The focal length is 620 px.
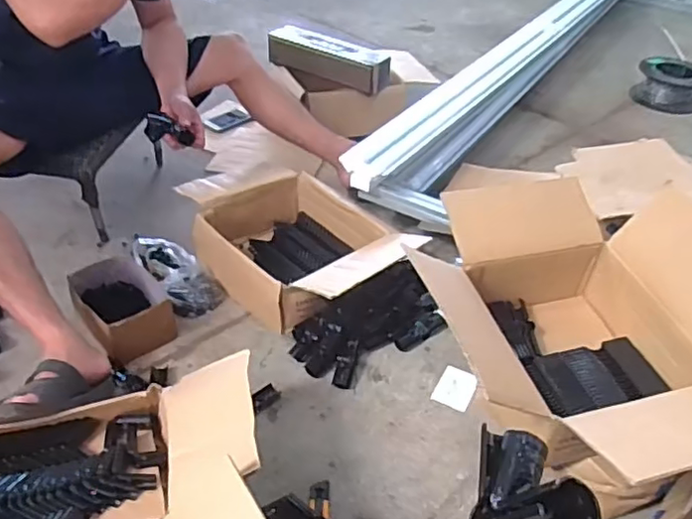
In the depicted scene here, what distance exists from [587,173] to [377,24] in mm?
1406

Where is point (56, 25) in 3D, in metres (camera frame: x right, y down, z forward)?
(-0.470, -0.372, 1.053)

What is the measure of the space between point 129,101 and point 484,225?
90.9 centimetres

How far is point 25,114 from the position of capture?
1263mm

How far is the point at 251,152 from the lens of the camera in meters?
1.83

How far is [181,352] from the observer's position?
46.80 inches

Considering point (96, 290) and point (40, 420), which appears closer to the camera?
point (40, 420)

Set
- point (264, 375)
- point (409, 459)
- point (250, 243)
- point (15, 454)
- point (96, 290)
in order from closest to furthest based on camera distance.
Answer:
point (15, 454) → point (409, 459) → point (264, 375) → point (96, 290) → point (250, 243)

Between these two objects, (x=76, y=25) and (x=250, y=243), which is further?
(x=250, y=243)

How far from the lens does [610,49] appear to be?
2.39 metres

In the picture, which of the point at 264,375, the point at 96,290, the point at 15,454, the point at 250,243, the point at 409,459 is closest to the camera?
the point at 15,454

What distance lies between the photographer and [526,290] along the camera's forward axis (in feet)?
3.61

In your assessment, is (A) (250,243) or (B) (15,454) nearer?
(B) (15,454)

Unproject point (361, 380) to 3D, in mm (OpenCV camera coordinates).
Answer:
(30, 232, 1148)

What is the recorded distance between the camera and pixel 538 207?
1.07 metres

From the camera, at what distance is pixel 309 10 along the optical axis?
2662mm

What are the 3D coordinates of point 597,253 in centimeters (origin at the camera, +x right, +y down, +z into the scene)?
(43.8, -0.5, 109.2)

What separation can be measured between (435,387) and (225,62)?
3.032ft

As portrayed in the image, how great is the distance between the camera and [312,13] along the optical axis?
2.65 metres

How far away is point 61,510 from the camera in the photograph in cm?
83.5

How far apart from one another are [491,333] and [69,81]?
100.9cm

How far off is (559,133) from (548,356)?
3.890ft

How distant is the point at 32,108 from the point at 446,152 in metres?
0.93
